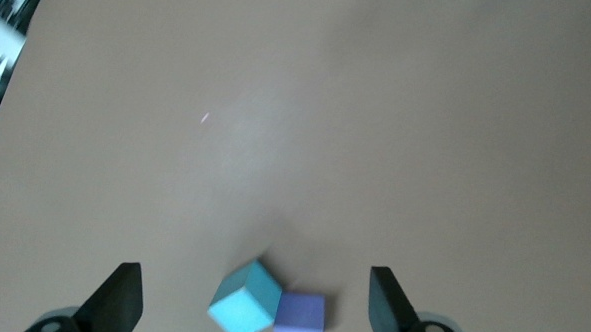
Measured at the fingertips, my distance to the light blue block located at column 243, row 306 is 33.5 cm.
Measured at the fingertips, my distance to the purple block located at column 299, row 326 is 34.3 cm.
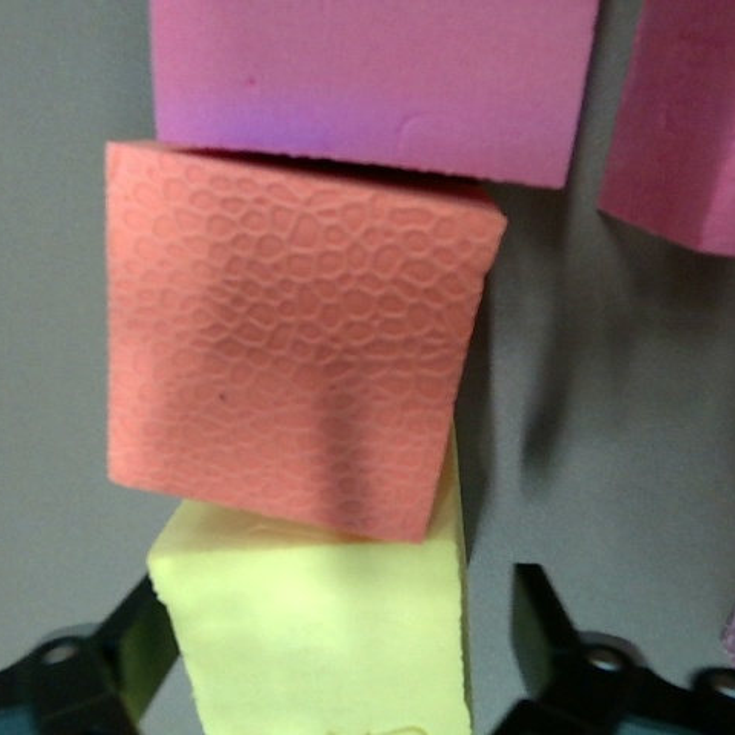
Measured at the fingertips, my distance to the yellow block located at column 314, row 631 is 4.5 cm.
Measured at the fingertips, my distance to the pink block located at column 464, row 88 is 13.3 cm.
